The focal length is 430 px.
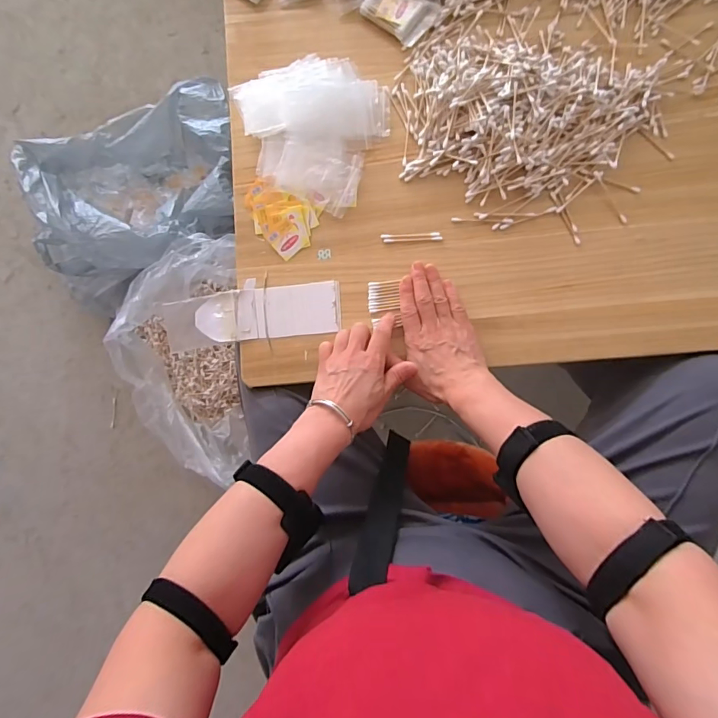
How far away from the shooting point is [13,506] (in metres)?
1.18

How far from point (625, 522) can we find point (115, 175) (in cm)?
122.6

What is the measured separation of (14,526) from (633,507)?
1469 mm

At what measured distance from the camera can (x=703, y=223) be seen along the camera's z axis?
46.9cm

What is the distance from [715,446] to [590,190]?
0.941ft

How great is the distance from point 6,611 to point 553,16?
64.67 inches

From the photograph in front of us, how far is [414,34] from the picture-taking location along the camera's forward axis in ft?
1.63

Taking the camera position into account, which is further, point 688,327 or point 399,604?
point 688,327

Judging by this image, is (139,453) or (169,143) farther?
(139,453)

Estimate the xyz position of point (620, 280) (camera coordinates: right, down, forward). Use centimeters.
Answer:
(28.5, -9.1, 47.7)

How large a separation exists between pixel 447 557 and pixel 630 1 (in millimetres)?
640

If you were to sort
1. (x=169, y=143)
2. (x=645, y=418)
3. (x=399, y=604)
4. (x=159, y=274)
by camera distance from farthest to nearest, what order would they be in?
1. (x=169, y=143)
2. (x=159, y=274)
3. (x=645, y=418)
4. (x=399, y=604)

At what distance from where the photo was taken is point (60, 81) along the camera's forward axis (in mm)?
1089

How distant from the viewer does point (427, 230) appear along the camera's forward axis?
502mm

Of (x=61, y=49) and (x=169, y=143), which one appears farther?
(x=61, y=49)

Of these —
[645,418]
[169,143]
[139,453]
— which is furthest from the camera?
[139,453]

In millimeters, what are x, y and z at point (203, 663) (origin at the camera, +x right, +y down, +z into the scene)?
(-107, 202, 313)

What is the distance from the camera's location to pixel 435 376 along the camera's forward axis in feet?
1.53

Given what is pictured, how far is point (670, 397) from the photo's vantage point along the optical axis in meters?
0.46

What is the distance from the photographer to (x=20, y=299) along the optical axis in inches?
45.10

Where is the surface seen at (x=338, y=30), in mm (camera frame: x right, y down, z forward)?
(-28, -435, 520)

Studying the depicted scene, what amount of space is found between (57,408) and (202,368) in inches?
19.51

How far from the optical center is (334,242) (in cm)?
51.1
